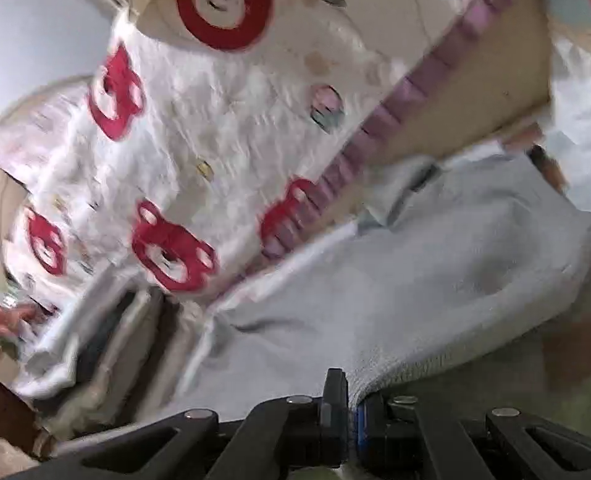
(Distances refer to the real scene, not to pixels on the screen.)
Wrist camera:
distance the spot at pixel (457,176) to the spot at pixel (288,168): 328 mm
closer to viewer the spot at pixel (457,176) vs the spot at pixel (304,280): the spot at pixel (457,176)
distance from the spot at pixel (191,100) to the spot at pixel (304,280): 394 mm
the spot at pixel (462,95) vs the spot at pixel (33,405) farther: the spot at pixel (33,405)
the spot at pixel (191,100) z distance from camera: 819 mm
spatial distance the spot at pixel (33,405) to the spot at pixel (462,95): 998 mm
